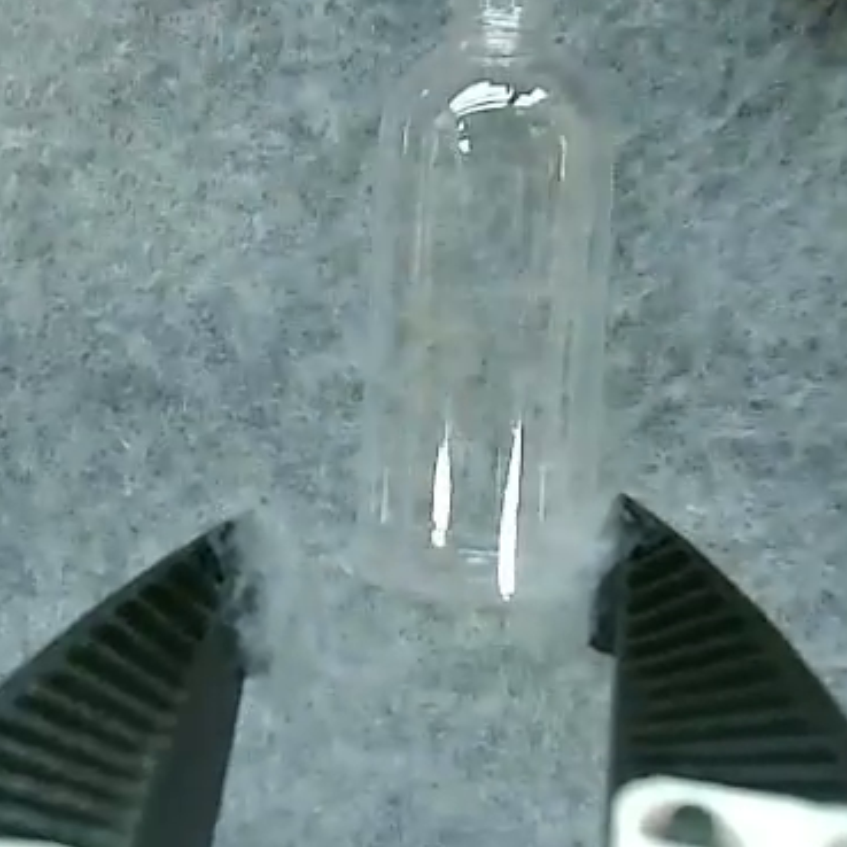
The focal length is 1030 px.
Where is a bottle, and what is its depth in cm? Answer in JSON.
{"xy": [480, 508], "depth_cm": 20.3}
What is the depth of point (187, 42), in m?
0.21
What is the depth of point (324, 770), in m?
0.21
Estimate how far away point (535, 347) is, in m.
0.20
